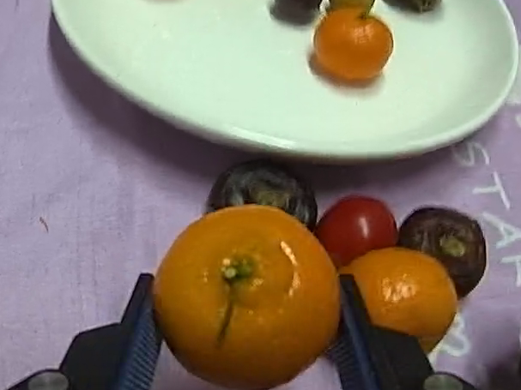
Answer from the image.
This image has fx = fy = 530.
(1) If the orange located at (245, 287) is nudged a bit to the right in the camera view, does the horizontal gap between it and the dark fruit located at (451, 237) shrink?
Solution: yes
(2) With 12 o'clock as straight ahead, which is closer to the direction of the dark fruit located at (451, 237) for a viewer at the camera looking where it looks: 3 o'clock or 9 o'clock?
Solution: 3 o'clock
